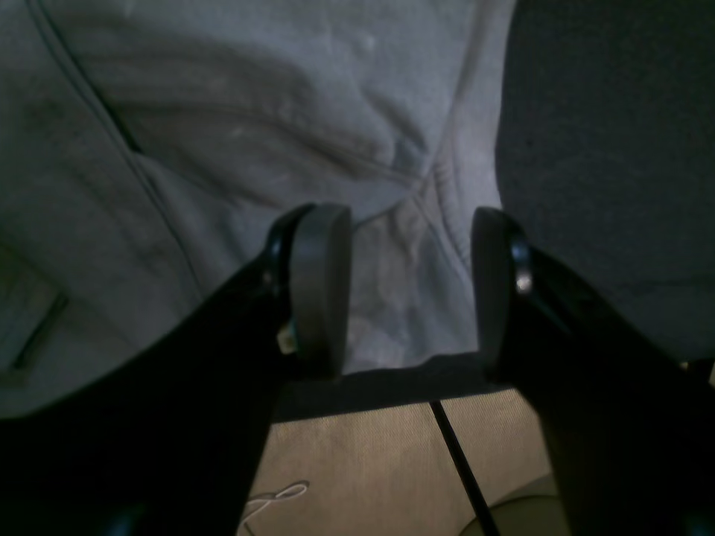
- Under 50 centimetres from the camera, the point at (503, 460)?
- no
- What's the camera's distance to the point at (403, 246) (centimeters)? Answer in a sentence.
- The point at (403, 246) sits about 17.0 centimetres away.
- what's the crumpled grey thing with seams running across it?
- a piece of clothing
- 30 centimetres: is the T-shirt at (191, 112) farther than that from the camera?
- no
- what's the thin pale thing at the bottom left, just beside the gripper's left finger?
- a looped bit of string or cord
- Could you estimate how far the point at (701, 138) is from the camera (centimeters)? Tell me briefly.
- 18.2 centimetres, roughly.
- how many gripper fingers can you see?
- there are two gripper fingers.
